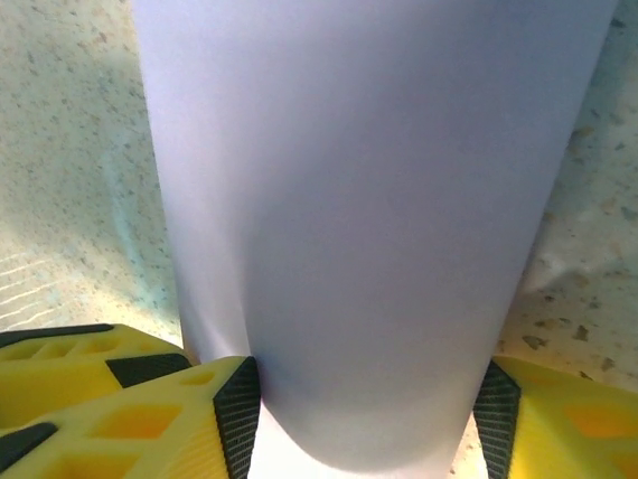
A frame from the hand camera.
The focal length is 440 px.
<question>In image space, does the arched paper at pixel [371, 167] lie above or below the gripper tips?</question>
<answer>above</answer>
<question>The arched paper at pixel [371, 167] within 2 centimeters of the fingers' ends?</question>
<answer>no</answer>
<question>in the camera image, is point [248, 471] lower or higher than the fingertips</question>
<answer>lower</answer>
